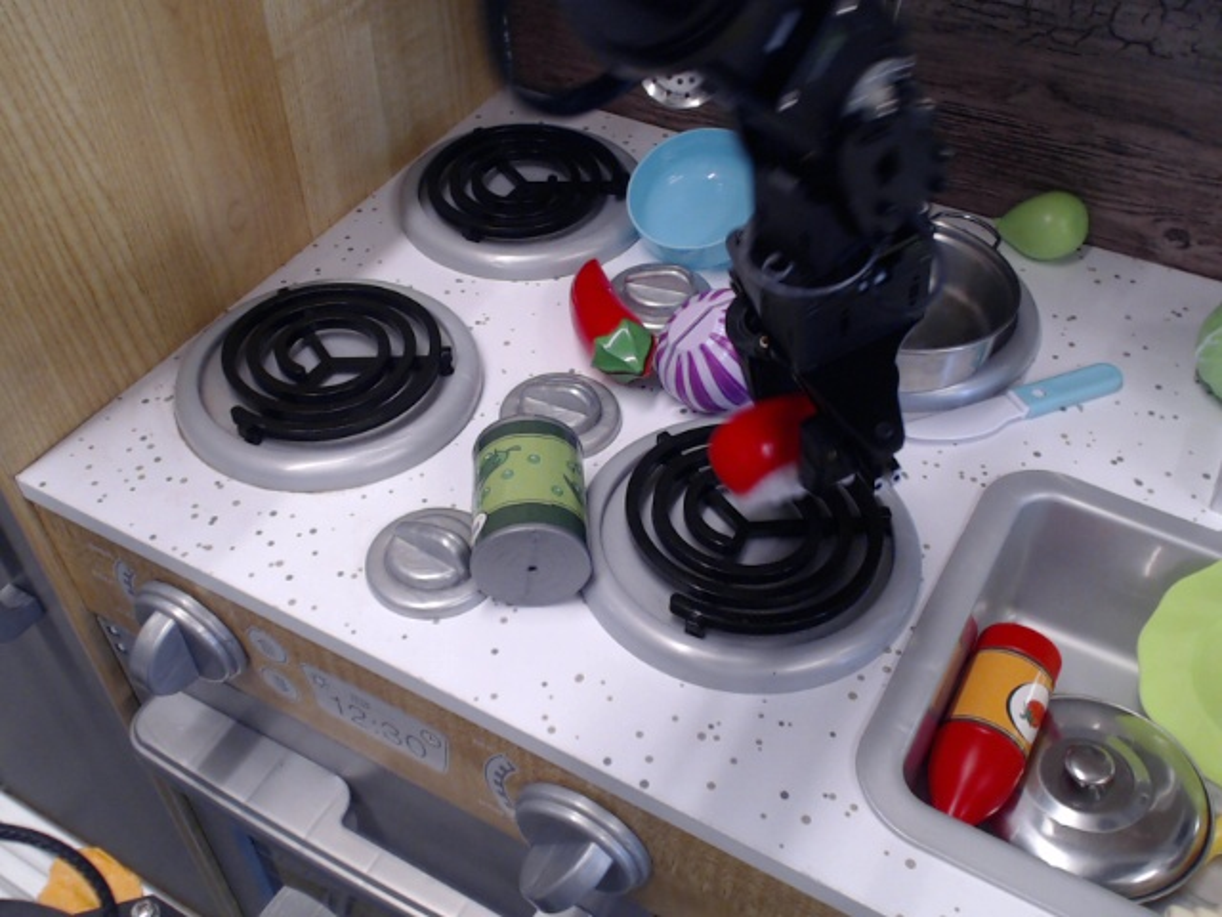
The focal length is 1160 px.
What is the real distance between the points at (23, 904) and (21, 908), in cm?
0.1
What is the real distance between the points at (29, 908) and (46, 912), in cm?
0.4
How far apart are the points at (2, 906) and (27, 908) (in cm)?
0.6
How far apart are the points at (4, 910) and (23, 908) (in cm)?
0.4
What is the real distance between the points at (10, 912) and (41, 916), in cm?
0.7
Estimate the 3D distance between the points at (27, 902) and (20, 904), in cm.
0.2
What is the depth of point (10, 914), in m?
0.263
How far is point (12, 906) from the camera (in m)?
0.264
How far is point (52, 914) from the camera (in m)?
0.263
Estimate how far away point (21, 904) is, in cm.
26.5
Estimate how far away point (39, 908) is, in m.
0.264
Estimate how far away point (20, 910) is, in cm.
26.4
